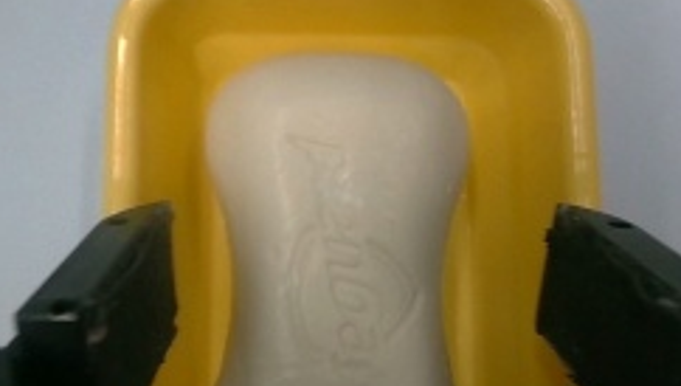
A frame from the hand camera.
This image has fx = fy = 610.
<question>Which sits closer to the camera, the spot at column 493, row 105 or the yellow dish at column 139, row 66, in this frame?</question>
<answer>the yellow dish at column 139, row 66</answer>
